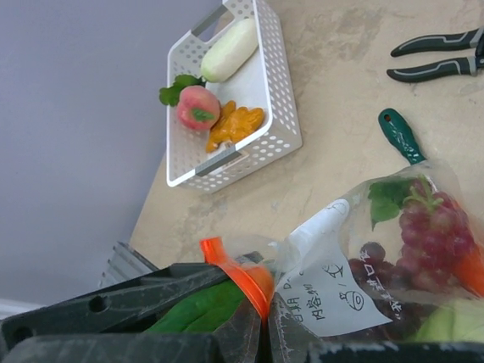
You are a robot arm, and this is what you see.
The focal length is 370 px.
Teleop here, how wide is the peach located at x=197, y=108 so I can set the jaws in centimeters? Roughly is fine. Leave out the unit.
7
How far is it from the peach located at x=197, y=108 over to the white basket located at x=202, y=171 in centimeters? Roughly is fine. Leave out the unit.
13
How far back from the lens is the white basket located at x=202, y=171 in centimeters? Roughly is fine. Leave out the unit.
52
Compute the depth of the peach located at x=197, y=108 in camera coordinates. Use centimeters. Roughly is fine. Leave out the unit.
58
